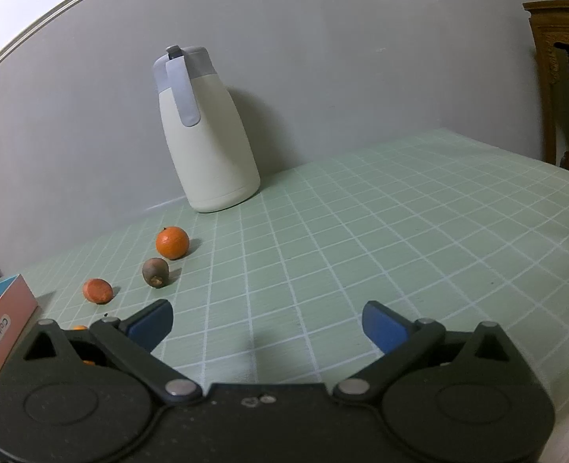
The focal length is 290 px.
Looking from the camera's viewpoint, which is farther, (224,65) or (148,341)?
(224,65)

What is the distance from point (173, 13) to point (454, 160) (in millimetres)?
567

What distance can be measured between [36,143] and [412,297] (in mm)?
750

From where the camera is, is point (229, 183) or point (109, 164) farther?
point (109, 164)

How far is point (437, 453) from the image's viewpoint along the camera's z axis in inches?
1.34

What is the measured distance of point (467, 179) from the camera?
0.32 m

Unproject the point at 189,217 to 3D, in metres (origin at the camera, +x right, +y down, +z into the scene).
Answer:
(-0.157, -0.023, 0.469)

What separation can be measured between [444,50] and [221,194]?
0.59m

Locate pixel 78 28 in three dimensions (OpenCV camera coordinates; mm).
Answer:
(-426, -432, 389)

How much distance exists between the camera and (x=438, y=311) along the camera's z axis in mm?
167

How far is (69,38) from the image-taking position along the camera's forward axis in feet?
1.29

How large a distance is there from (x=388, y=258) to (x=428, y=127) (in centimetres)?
48.4

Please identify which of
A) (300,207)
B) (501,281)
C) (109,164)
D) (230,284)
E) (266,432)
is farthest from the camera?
(109,164)

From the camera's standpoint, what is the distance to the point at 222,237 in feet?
1.19

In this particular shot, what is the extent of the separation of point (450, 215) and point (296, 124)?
1.205 ft

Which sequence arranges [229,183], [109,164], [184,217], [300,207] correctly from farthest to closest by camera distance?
[109,164] > [184,217] > [229,183] > [300,207]

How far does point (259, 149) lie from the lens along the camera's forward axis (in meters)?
0.55

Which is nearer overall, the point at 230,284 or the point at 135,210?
the point at 230,284

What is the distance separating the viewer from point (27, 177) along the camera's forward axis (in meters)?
0.49

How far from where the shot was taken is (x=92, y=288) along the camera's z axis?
0.28 m

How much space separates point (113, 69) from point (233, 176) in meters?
0.35

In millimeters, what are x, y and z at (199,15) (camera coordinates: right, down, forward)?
(-155, -414, 432)

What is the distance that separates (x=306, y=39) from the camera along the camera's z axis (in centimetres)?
47.7
